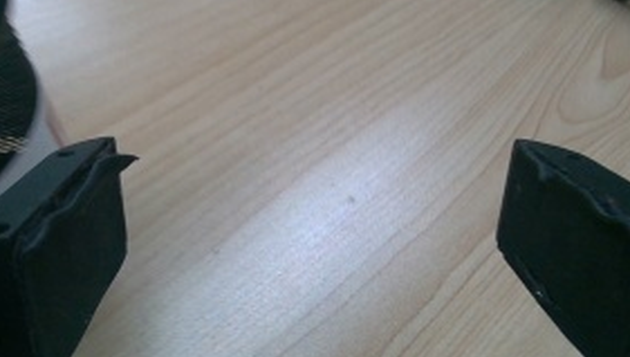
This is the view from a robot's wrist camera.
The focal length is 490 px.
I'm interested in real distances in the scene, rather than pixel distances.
From pixel (465, 295) to pixel (384, 353) it is 3.7 centimeters.
Pixel (225, 351) appears at a camera distance of 15.5 centimeters.
In this image, the depth of pixel (384, 353) is roughly 15.9 centimeters.
As for pixel (312, 3) and pixel (465, 295), the farther away is pixel (312, 3).
Looking through the camera, pixel (252, 203) is about 18.8 centimeters away.
The range from the camera to pixel (337, 90) is 22.7 centimeters.
The 3D distance between pixel (337, 90) and pixel (312, 3) comes to 6.8 centimeters.
The range from the camera to pixel (395, 133) is 21.5 centimeters.
